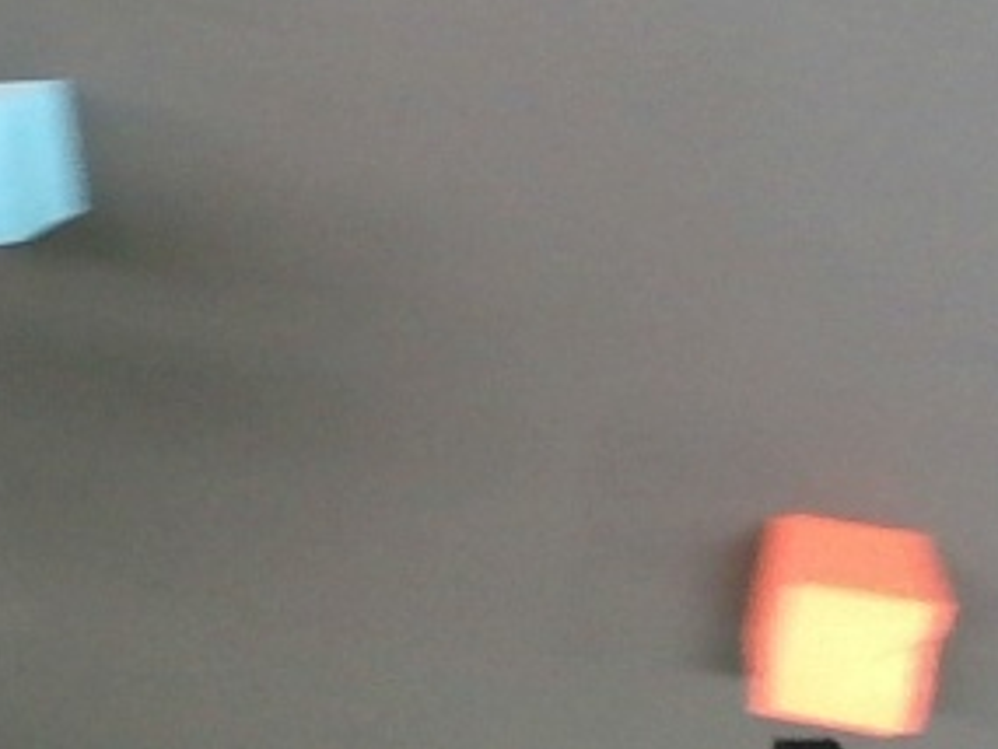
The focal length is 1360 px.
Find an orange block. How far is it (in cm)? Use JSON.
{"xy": [852, 610], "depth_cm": 54.5}
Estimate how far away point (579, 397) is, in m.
0.595
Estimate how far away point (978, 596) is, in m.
0.596
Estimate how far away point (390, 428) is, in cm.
61.5
